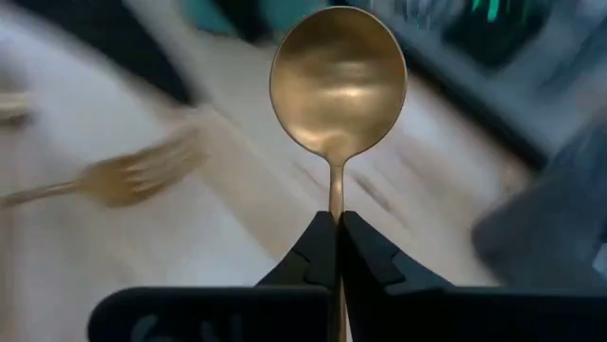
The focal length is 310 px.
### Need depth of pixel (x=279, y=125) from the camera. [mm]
Pixel (x=279, y=125) is at a depth of 212 mm.

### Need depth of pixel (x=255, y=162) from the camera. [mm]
Pixel (x=255, y=162) is at a depth of 189 mm.

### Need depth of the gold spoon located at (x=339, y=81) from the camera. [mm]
The gold spoon located at (x=339, y=81) is at a depth of 111 mm.

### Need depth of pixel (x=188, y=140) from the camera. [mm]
Pixel (x=188, y=140) is at a depth of 182 mm.

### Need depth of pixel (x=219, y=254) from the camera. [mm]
Pixel (x=219, y=254) is at a depth of 151 mm.

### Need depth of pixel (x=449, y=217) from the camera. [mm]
Pixel (x=449, y=217) is at a depth of 214 mm.

